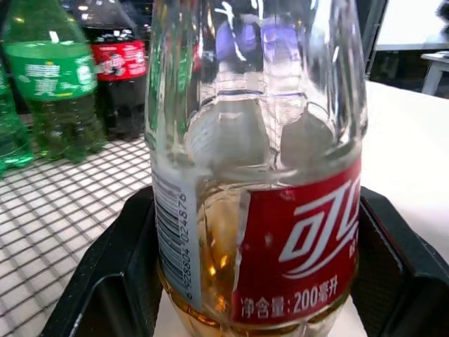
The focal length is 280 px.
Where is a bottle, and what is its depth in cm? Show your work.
Pixel: (49, 54)
Edges: (19, 90), (94, 64)
Apparent size = √((94 − 19)² + (90 − 64)²) = 79 px
Actual size ≈ 6.2 cm
Depth = focal length × actual size ÷ apparent size = 280 × 6.2 ÷ 79 = 22.0 cm
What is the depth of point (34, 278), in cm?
15.3
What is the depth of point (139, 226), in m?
0.067
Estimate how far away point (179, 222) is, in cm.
5.9
